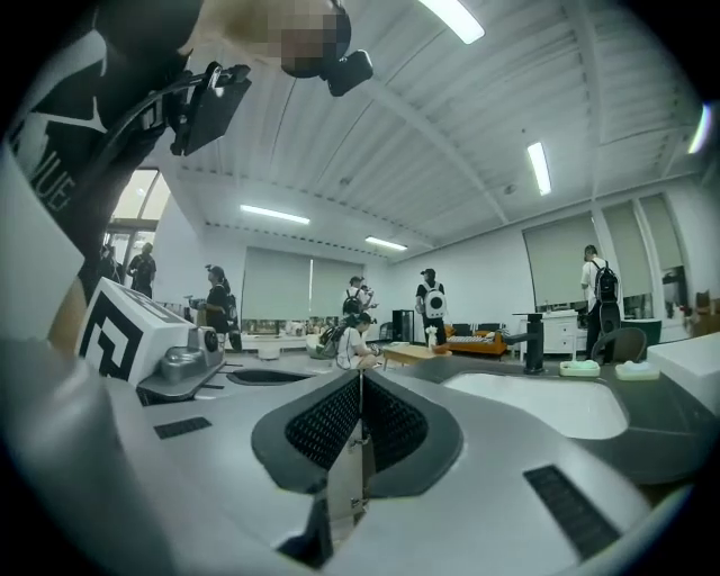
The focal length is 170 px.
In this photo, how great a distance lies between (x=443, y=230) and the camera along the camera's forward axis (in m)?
3.737

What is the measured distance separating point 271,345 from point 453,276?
15.098 ft

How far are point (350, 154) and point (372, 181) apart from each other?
0.601 m

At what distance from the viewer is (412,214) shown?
3.177m

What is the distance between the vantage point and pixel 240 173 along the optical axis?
6.266 ft

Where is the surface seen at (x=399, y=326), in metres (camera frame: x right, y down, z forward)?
(1.061, 1.060, 4.438)

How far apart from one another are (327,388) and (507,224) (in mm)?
4400

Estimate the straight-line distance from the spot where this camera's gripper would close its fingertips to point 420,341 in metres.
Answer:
4.815

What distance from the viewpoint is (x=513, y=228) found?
281.4cm

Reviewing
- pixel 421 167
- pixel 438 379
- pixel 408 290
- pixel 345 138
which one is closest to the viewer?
pixel 438 379

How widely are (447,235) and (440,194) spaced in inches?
69.63

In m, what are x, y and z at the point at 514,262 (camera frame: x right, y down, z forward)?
(3.217, -0.518, 2.810)

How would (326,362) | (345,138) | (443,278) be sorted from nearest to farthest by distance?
(345,138) → (326,362) → (443,278)

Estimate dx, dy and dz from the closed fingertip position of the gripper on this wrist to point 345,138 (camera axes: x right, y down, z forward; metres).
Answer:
(-0.160, -1.766, 1.480)

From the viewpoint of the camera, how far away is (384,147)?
5.607 feet

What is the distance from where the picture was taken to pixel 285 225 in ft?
11.738

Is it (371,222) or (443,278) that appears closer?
(371,222)

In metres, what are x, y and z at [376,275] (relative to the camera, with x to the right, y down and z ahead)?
(0.516, -0.404, 5.495)

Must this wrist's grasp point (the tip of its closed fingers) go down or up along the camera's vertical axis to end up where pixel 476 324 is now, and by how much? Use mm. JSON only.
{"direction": "down", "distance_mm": 785}

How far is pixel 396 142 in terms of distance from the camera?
1612 mm

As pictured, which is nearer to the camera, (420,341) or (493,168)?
(493,168)

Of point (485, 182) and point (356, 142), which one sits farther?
point (485, 182)

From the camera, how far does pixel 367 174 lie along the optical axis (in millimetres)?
2182

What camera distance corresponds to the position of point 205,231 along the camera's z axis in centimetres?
314.7

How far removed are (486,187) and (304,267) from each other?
4345 mm

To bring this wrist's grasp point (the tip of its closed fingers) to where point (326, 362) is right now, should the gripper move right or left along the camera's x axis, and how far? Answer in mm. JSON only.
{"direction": "left", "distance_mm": 652}

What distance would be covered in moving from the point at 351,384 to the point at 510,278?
419.5 cm
